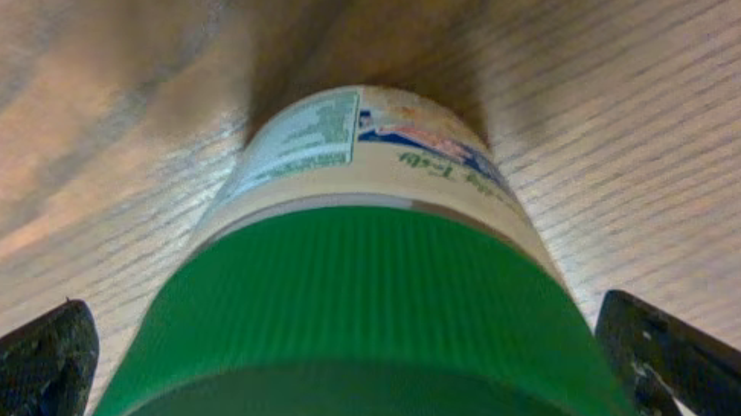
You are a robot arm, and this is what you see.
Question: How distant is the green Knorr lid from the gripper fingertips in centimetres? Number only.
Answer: 5

